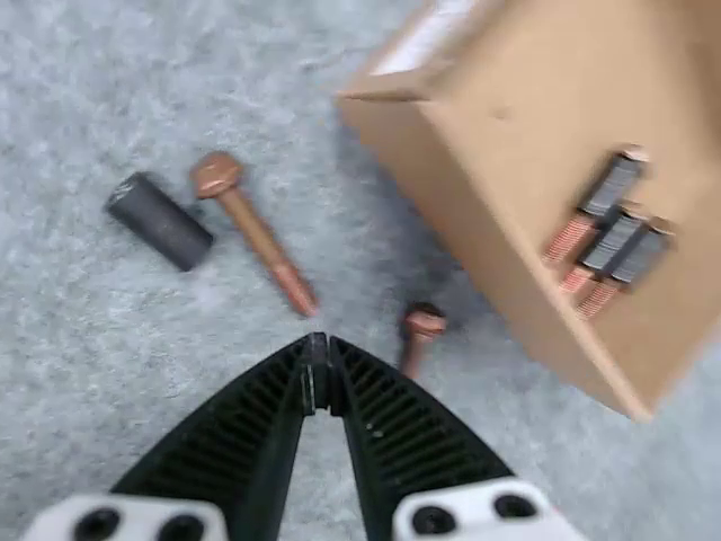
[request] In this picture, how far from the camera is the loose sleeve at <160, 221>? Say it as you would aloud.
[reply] one hundred seventy millimetres
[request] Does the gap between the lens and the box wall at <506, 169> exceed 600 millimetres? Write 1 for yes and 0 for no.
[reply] 0
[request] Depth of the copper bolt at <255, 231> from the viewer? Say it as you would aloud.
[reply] one hundred eighty-five millimetres
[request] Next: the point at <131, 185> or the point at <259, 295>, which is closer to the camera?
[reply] the point at <131, 185>
